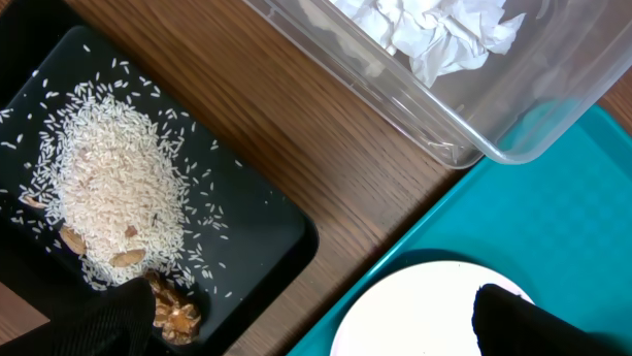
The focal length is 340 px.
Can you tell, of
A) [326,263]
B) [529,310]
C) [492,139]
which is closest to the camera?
[529,310]

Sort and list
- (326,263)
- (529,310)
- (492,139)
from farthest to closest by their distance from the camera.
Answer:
(326,263) > (492,139) > (529,310)

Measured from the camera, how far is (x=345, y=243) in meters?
0.287

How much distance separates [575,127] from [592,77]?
12.3 centimetres

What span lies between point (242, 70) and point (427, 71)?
0.142 metres

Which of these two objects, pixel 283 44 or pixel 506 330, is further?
pixel 283 44

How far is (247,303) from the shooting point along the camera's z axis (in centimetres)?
28.7

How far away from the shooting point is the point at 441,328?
0.290m

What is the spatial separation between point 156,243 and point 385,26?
24.8 cm

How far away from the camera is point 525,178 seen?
0.283 meters

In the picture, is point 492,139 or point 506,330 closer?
point 506,330

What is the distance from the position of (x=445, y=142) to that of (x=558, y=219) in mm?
122

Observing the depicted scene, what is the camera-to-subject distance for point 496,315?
0.085m

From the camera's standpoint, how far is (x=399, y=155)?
280 millimetres

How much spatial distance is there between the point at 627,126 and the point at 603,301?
0.154 metres

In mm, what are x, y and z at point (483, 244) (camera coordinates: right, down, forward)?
(144, 57, 288)

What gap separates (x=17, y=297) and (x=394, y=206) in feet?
1.091

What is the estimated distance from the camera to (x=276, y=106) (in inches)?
10.78

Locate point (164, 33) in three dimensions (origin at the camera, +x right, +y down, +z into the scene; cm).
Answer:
(-12.1, -11.5, 26.5)

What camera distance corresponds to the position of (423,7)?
9.14 inches

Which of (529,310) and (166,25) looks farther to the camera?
(166,25)

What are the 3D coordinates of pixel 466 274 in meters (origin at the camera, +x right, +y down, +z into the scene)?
(0.127, 0.081, 0.280)

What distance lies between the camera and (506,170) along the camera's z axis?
0.926ft
